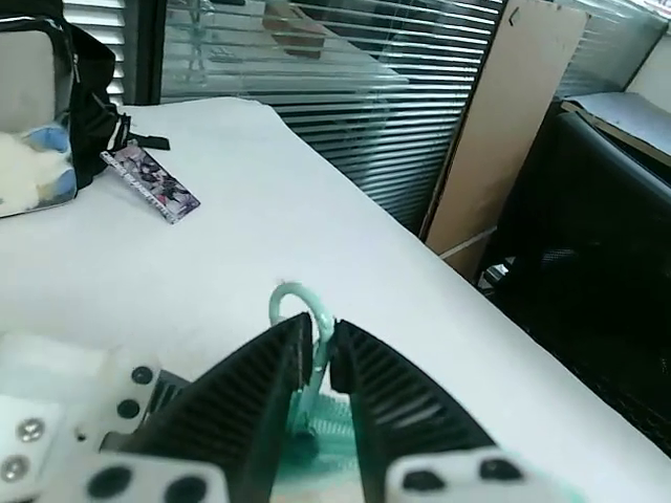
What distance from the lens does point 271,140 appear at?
723mm

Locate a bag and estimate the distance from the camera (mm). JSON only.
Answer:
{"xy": [43, 104], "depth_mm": 421}

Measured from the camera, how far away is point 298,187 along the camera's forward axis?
0.643 metres

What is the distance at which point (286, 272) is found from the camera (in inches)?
19.87

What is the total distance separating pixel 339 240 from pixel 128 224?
0.232 metres

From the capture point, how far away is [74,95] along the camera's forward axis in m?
0.444

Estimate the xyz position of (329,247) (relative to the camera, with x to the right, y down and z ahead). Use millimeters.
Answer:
(-21, -5, 558)

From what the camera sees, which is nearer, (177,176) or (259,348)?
(259,348)

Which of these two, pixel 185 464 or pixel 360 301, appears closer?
pixel 185 464

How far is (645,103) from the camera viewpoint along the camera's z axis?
185.7cm

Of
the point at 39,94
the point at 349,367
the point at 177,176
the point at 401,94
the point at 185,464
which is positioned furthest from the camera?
the point at 401,94

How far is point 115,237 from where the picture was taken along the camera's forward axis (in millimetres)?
472

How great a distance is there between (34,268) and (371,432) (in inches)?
16.77

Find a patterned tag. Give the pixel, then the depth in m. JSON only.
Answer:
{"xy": [151, 180], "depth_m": 0.528}

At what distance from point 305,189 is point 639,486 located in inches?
19.13

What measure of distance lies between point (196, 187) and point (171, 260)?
0.138m

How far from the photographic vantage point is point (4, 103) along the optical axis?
399 millimetres

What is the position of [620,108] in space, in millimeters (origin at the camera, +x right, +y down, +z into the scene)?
(966, -508, 1679)

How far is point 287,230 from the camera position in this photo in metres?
0.561
